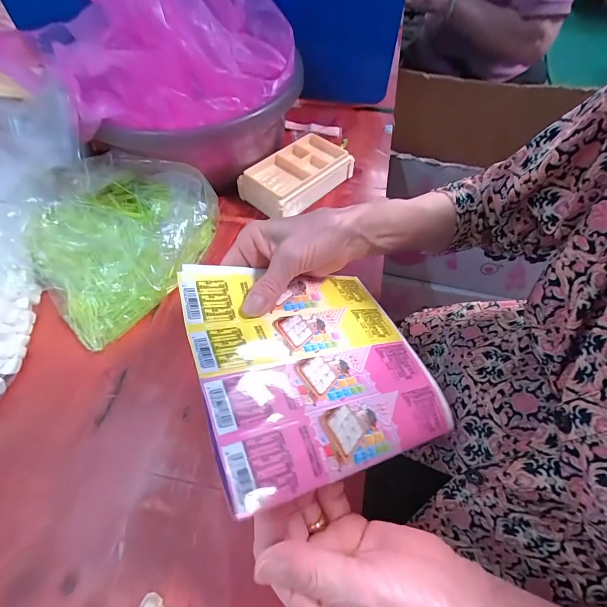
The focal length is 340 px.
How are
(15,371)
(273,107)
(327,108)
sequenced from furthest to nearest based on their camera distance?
(327,108) > (273,107) > (15,371)

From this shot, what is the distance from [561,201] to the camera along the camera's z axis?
11.27 inches

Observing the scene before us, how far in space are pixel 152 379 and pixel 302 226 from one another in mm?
202

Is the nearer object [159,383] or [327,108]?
[159,383]

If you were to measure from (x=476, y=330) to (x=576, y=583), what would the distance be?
0.734ft

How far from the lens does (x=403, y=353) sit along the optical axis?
277 millimetres

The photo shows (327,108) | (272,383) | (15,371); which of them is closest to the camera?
(272,383)

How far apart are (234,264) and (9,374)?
0.24 m

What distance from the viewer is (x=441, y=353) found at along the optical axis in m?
0.40

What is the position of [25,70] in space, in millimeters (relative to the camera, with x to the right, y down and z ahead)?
(-296, -248, 359)

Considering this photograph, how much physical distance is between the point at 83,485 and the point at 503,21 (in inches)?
39.55

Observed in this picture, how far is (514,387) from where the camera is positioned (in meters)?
0.31

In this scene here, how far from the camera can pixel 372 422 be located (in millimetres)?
221

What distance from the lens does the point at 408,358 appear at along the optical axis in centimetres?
27.5

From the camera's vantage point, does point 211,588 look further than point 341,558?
Yes

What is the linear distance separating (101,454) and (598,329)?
38.6cm

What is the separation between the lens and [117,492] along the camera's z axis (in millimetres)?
267

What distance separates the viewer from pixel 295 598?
166 millimetres

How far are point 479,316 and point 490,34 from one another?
2.239ft

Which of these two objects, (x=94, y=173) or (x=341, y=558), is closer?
(x=341, y=558)

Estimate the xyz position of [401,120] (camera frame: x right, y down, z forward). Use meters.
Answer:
(0.295, -0.547, 1.013)

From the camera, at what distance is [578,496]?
24.2cm

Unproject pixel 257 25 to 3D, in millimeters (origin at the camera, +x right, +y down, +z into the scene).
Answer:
(-59, -355, 432)
